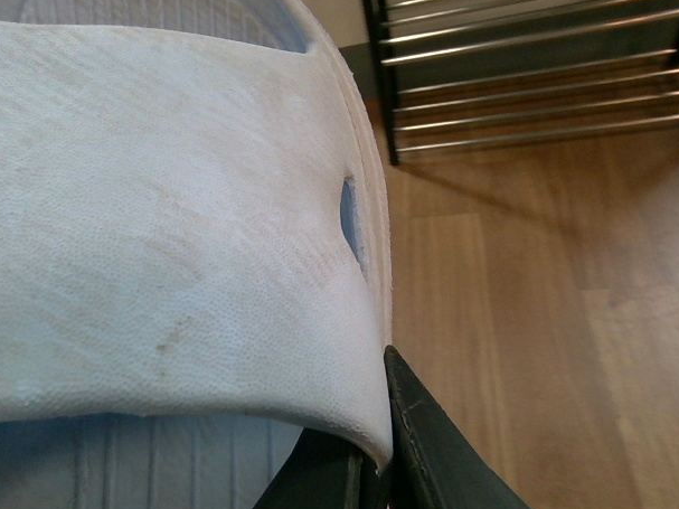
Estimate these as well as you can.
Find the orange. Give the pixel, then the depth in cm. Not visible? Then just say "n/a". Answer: n/a
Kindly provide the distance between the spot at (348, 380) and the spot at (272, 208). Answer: 2.8 centimetres.
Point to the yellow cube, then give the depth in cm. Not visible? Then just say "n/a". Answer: n/a
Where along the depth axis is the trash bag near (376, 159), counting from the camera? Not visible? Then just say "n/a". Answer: n/a
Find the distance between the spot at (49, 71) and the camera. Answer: 6.4 centimetres.
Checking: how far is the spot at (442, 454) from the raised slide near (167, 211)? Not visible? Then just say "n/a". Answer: 5.3 centimetres.
